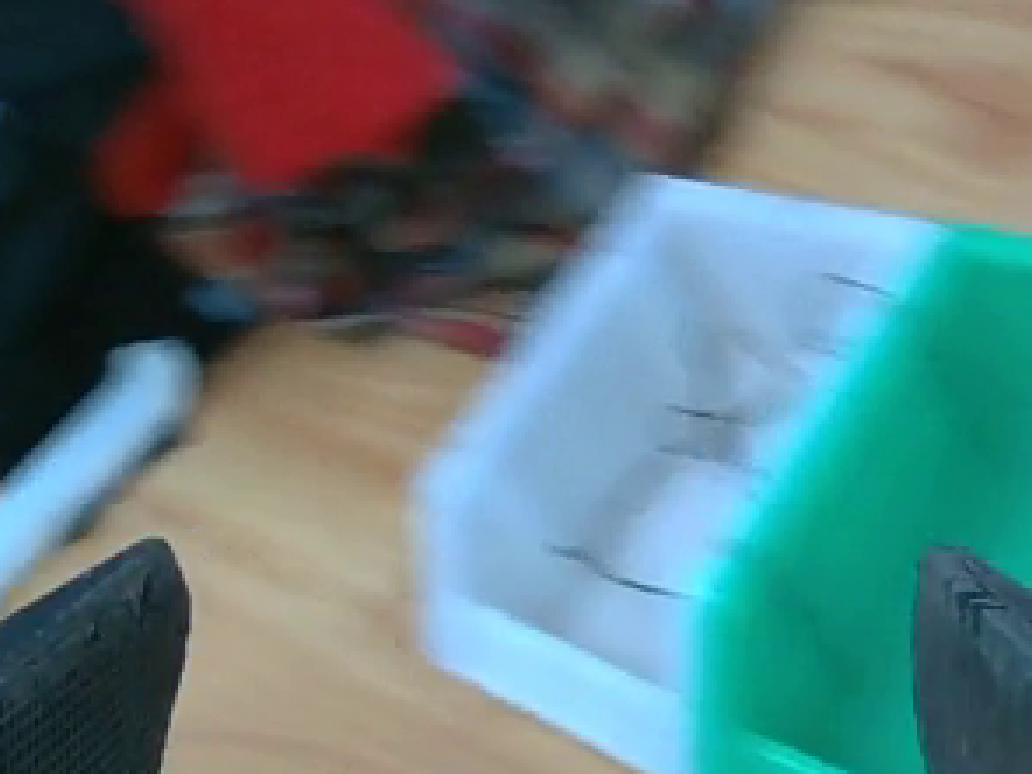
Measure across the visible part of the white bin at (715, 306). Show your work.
True span: about 19.1 cm
Opposite edges: (522, 708), (751, 193)
Apparent span = sqrt((751 - 522)^2 + (708 - 193)^2) = 564 px
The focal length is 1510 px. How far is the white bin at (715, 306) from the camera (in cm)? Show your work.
Depth = focal length * true span / apparent span = 1510 * 19.1 / 564 = 51.1 cm
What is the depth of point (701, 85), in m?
0.638
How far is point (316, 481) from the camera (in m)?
0.665
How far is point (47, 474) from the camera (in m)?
0.703
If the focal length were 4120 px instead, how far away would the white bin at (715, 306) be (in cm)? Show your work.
Depth = focal length * true span / apparent span = 4120 * 19.1 / 564 = 139.5 cm
